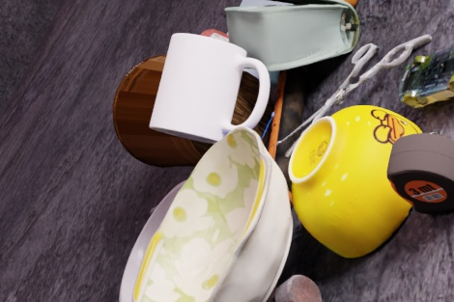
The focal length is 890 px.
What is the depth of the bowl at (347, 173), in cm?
68.0
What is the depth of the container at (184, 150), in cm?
97.3
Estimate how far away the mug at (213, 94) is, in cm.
83.4
